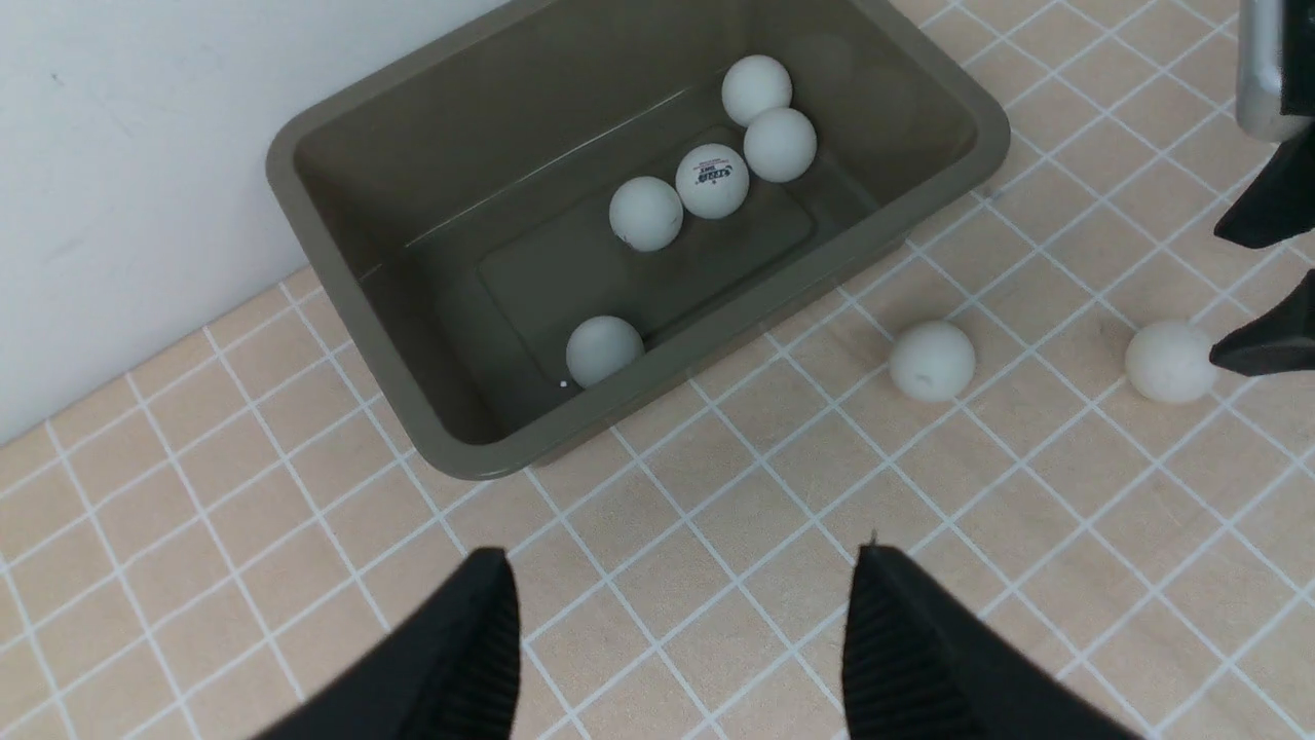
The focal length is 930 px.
[request] Please work out how wide the ball located at (933, 358) is. No need to be exact. Answer in a sentence.
[reply] I'd put it at 4 cm.
[request] Need depth of the ball located at (933, 358) from the camera. No need to be exact. Tell me briefly.
[reply] Close to 45 cm.
